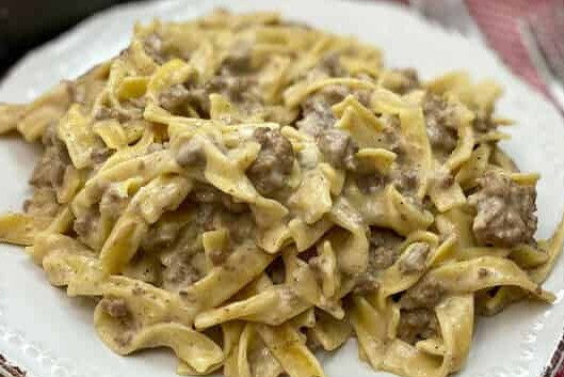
**Question:** How far from the camera would you say the cooked pasta at (276, 203) is?
**Answer:** 53.1 centimeters.

**Question:** Is the surface at (237, 198) nearer than 22 centimeters to the camera or not? Answer yes or no.
**Answer:** No.

**Question:** Tell me the distance between the camera and the ground beef crumble at (503, 211).
**Answer:** 54.5 centimeters.

**Question:** What is the distance between the camera and the surface at (69, 172)?
**Answer:** 56.3 centimeters.

**Question:** How far is the cooked pasta at (276, 203) to the ground beef crumble at (503, 211)?
**Answer:** 8.0 centimeters.

**Question:** Roughly how far is the surface at (516, 190) from the surface at (69, 172) in the actual scene?
**Answer:** 15.9 centimeters.

**Question:** Estimate the distance between the camera and the surface at (516, 190).
**Answer:** 55.1 centimeters.

**Question:** What's the range from the camera to the surface at (496, 129)?
**Answer:** 60.2 centimeters.

